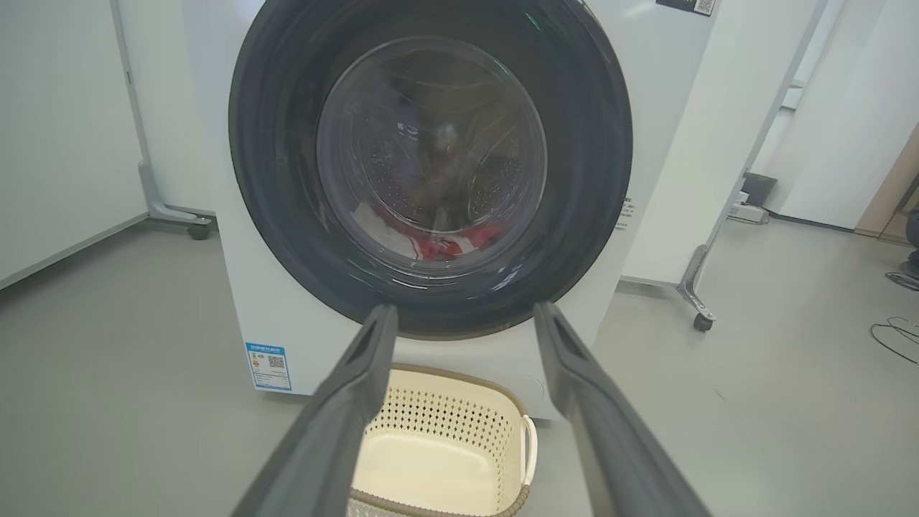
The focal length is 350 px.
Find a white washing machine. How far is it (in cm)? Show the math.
Position in the image: (435, 130)
Edge pixels: (216, 208), (642, 208)
Size in the image = 642 - 216 = 426 px
Real size ≈ 56.5 cm
Distance = focal length * real size / size in the image = 350 * 56.5 / 426 = 46.4 cm
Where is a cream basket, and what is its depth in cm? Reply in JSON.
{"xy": [448, 451], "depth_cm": 59.5}
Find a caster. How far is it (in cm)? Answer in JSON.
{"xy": [703, 324], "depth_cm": 108.4}
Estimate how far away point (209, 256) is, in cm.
103.0
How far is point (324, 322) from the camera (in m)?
0.541
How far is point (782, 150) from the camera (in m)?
2.534
